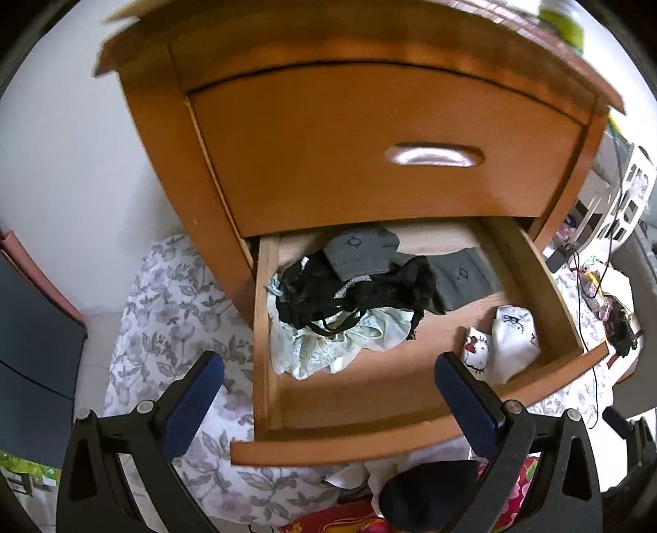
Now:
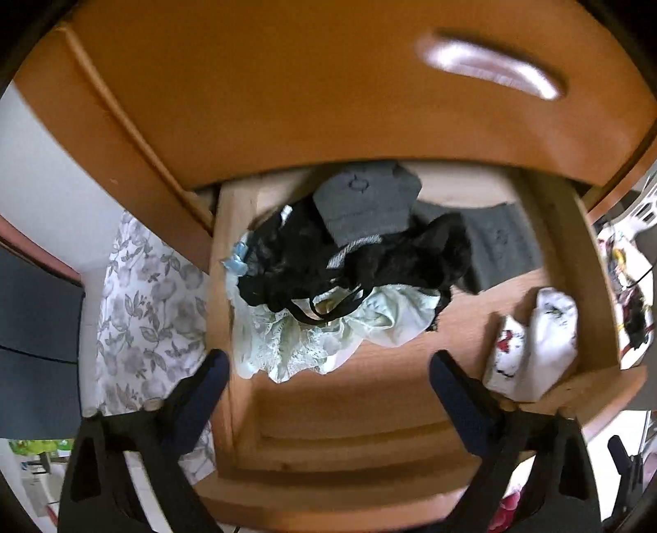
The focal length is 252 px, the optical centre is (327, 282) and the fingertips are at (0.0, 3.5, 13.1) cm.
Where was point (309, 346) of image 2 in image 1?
[323, 348]
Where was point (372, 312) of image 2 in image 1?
[366, 327]
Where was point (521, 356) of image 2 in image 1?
[487, 355]
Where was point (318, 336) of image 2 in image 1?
[329, 344]
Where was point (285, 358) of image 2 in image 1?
[305, 361]
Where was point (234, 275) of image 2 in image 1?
[274, 295]
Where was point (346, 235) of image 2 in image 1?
[347, 274]
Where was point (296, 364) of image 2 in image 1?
[314, 363]
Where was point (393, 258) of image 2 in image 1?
[380, 289]
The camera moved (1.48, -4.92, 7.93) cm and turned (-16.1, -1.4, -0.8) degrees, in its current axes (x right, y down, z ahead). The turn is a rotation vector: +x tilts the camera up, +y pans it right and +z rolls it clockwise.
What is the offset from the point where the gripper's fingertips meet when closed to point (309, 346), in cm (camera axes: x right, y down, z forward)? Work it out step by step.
Same point in image 1: (323, 348)
Lens distortion: small
Without the rotation = (323, 348) rotated by (16.1, 1.4, 0.8) degrees = (329, 276)
Shift in y = 276 - 346 = -70 px
Pixels from centre = 276 - 282 = -6 px
Depth = (focal length * move down - pixels from centre * move ahead) / shift = (252 * (-4.92) - (-6) * 7.93) / (-70) = (-1239.84 - (-47.58)) / (-70) = -1192.26 / (-70) = 17.0 cm
Right of the camera: about -1.3 cm
Down from the camera: about 4.5 cm
From the fingertips = (right, down, depth) - fingertips = (-1.3, 4.5, 17.0) - (0.0, 3.5, 13.1) = (-1.3, 1.0, 3.9) cm
Would closing now pinch that exact spot? no
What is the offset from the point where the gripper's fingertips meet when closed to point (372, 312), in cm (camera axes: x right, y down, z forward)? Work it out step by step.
Same point in image 1: (366, 327)
Lens distortion: small
Without the rotation = (366, 327) rotated by (16.1, 1.4, 0.8) degrees = (372, 256)
Shift in y = 256 - 312 = -56 px
Pixels from centre = 256 - 282 = -26 px
Depth = (focal length * move down - pixels from centre * move ahead) / shift = (252 * (-4.92) - (-26) * 7.93) / (-56) = (-1239.84 - (-206.18)) / (-56) = -1033.66 / (-56) = 18.5 cm
Right of the camera = (x - centre x) * depth / focal length = (372 - 327) * 18.5 / 252 = 3.3 cm
Down from the camera = (y - centre y) * depth / focal length = (312 - 282) * 18.5 / 252 = 2.2 cm
From the fingertips = (right, down, depth) - fingertips = (3.3, 2.2, 18.5) - (0.0, 3.5, 13.1) = (3.3, -1.3, 5.4) cm
Would closing now pinch that exact spot? no
